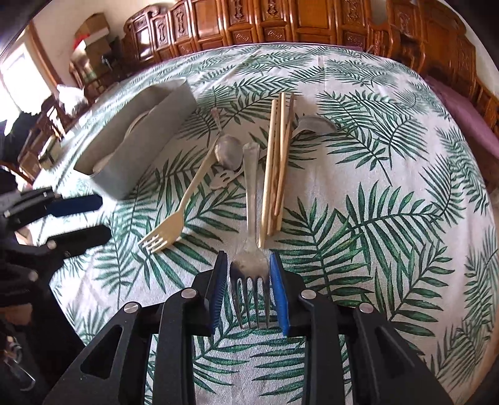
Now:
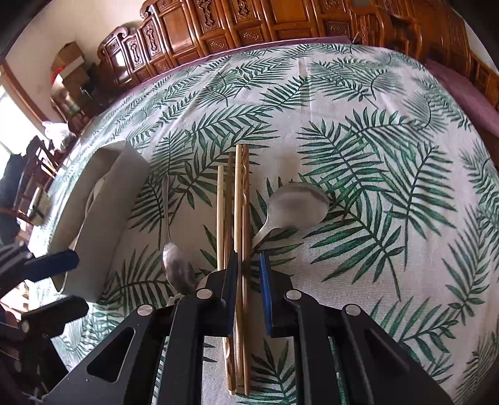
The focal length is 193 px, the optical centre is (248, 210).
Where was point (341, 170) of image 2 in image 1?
[344, 115]
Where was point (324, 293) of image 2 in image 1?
[337, 169]
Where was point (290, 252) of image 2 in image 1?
[313, 147]
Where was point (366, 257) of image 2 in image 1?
[363, 157]
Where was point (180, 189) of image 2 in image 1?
[227, 115]
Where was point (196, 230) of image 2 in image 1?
[243, 134]
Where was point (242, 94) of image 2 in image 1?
[274, 71]
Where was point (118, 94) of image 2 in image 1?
[137, 69]
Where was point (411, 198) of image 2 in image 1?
[392, 137]
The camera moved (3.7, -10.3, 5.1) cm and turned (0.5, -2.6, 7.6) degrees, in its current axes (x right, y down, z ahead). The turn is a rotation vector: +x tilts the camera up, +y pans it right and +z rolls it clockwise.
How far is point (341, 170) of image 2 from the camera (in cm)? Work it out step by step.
Match in image 1: (344, 115)
Lens distortion: too large to triangulate
Depth: about 14.9 cm
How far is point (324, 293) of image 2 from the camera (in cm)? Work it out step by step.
Match in image 1: (337, 169)
Lens distortion: too large to triangulate
Depth: about 11.1 cm
